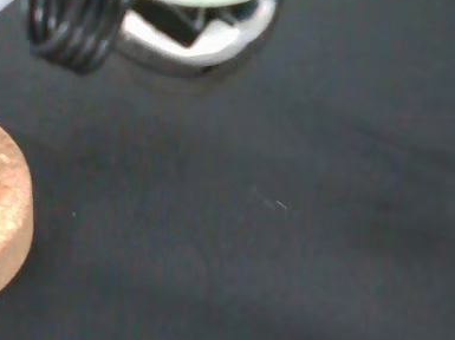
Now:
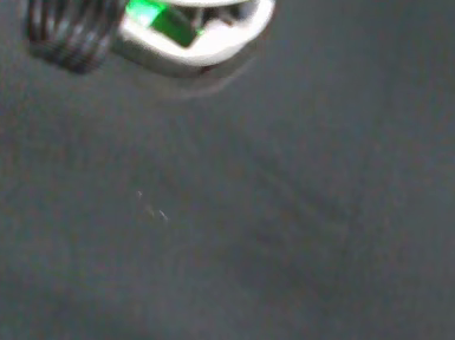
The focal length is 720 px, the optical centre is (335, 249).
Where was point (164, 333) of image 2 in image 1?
[308, 318]
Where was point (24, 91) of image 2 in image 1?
[127, 118]
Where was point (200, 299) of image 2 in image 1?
[335, 278]
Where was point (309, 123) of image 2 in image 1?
[406, 82]
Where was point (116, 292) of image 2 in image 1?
[253, 287]
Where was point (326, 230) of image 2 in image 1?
[449, 185]
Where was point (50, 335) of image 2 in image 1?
[200, 339]
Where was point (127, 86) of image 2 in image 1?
[220, 91]
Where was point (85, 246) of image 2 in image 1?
[214, 249]
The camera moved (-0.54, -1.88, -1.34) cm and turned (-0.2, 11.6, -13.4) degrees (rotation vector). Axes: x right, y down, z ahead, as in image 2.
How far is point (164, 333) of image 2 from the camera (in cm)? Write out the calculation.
Same point in image 1: (308, 318)
Lens distortion: small
Corrected for the turn = (308, 318) rotated by (0.2, -11.6, 13.4) degrees = (145, 292)
Disparity in y = 292 - 333 = -41 px
Pixels from centre = 292 - 249 = 43 px
Depth = (focal length * move down - pixels from centre * move ahead) / disparity = (720 * (-1.88) - 43 * (-1.34)) / (-41) = (-1353.6 - (-57.62)) / (-41) = -1295.98 / (-41) = 31.6 cm
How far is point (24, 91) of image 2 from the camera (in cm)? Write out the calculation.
Same point in image 1: (127, 118)
Lens distortion: small
Corrected for the turn = (127, 118) rotated by (0.2, -11.6, 13.4) degrees = (-1, 39)
Disparity in y = 39 - 91 = -52 px
Pixels from centre = 39 - 249 = -210 px
Depth = (focal length * move down - pixels from centre * move ahead) / disparity = (720 * (-1.88) - (-210) * (-1.34)) / (-52) = (-1353.6 - 281.4) / (-52) = -1635 / (-52) = 31.4 cm
